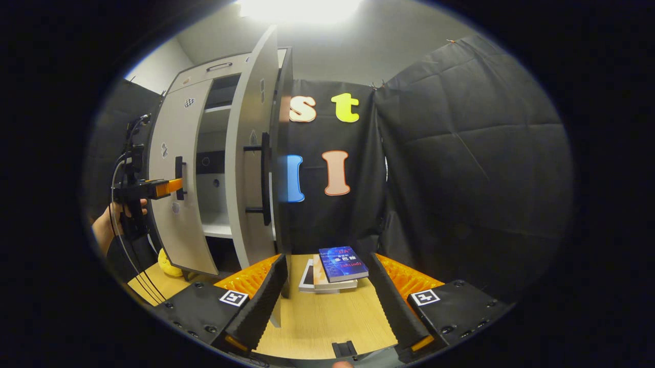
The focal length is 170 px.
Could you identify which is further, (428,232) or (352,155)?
(352,155)

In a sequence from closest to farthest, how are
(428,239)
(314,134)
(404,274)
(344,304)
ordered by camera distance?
(404,274) → (344,304) → (428,239) → (314,134)

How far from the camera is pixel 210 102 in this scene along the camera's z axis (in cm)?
19.5

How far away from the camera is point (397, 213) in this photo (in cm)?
35.8

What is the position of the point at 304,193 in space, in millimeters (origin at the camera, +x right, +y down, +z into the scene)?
(-59, 15, 393)

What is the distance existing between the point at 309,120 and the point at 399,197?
0.296m

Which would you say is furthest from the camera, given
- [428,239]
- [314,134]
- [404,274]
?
[314,134]

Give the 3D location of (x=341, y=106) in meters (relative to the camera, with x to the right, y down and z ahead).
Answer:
(0.033, -0.243, 0.381)

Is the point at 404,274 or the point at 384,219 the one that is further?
the point at 384,219

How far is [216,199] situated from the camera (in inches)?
9.80

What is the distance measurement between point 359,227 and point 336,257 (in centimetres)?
16.1

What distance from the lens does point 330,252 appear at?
293 millimetres

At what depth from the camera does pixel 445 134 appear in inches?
7.65

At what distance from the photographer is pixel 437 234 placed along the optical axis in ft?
0.809

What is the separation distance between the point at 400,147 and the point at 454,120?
0.147m

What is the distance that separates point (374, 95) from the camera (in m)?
0.377

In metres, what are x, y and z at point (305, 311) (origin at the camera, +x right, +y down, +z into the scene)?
(-0.034, 0.205, 0.175)

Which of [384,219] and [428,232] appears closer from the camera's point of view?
[428,232]

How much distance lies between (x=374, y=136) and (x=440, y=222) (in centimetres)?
27.7

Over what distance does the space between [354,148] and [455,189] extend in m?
0.265

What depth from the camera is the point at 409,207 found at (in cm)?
31.3

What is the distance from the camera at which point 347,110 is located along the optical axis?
1.262ft

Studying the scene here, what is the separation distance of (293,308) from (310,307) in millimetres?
26
